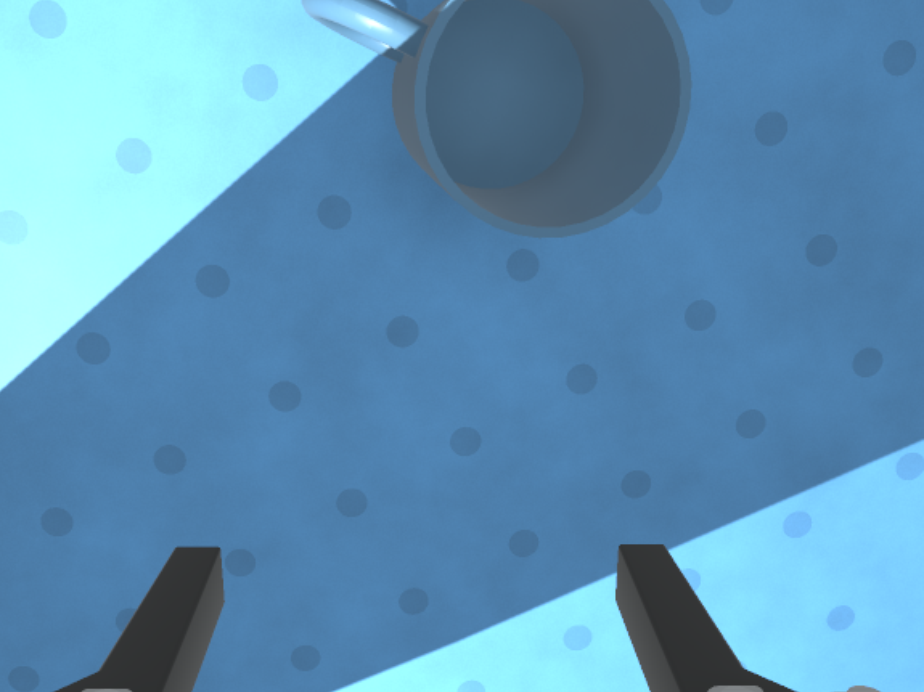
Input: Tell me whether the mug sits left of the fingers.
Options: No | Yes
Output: No
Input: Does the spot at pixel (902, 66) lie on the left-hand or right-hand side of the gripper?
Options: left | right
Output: right
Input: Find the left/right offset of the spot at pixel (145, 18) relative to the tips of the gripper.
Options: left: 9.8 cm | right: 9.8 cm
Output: left: 9.8 cm
